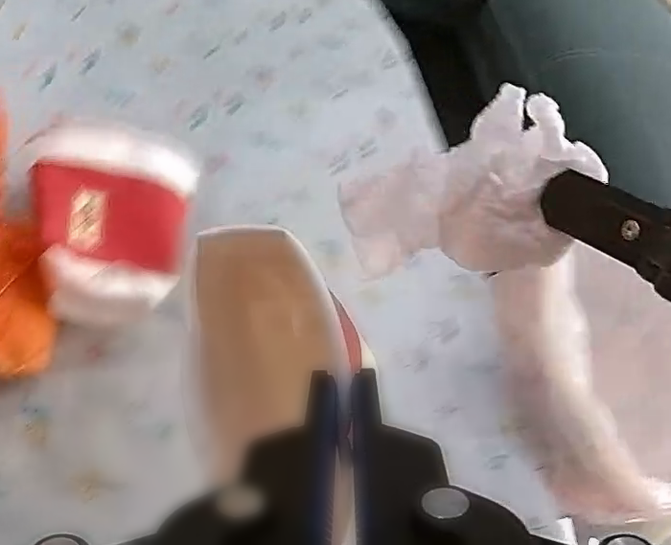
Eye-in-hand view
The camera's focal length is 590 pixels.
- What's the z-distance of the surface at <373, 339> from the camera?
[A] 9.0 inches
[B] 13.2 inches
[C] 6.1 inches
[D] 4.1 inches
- [B] 13.2 inches
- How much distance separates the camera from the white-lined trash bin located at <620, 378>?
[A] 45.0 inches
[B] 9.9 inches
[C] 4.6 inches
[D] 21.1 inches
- [D] 21.1 inches
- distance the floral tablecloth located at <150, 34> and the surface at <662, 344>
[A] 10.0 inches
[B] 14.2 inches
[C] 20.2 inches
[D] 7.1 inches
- [C] 20.2 inches
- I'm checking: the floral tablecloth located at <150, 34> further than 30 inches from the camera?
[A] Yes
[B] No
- [B] No
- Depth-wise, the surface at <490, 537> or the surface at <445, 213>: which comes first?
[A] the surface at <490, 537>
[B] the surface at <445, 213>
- [A] the surface at <490, 537>
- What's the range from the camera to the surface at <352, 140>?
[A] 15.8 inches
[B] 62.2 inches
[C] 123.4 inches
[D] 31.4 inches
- [A] 15.8 inches
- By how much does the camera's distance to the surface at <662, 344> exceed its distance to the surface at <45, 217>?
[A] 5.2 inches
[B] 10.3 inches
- [B] 10.3 inches
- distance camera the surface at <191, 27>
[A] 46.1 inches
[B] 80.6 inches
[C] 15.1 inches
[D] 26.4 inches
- [C] 15.1 inches
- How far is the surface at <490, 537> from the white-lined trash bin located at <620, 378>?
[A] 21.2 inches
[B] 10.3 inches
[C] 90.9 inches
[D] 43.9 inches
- [A] 21.2 inches
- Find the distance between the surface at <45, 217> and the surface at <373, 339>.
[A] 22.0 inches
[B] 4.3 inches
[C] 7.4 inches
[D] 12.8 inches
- [C] 7.4 inches
